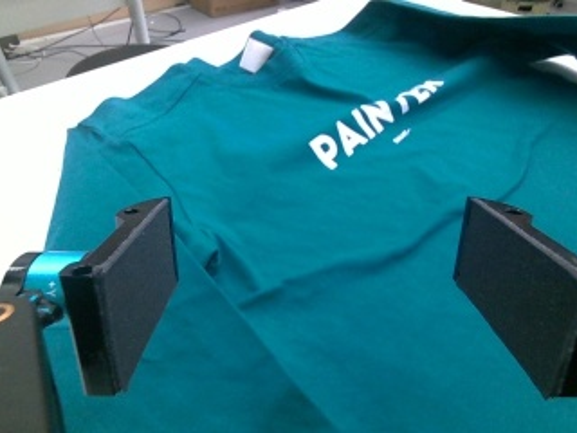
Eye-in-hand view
Would you say the small white label at (256, 55) or pixel (35, 221) is farther from the camera?
The small white label at (256, 55).
which is deeper pixel (487, 147) or pixel (231, 327)
Pixel (487, 147).
What depth does the camera see pixel (148, 87) at?
31.8 centimetres.
Looking at this photo, what's the depth of pixel (503, 327)?
9.0 centimetres.
Judging by depth only, is pixel (365, 118) nearer to the viewer than pixel (401, 352)? Answer yes or no.
No.
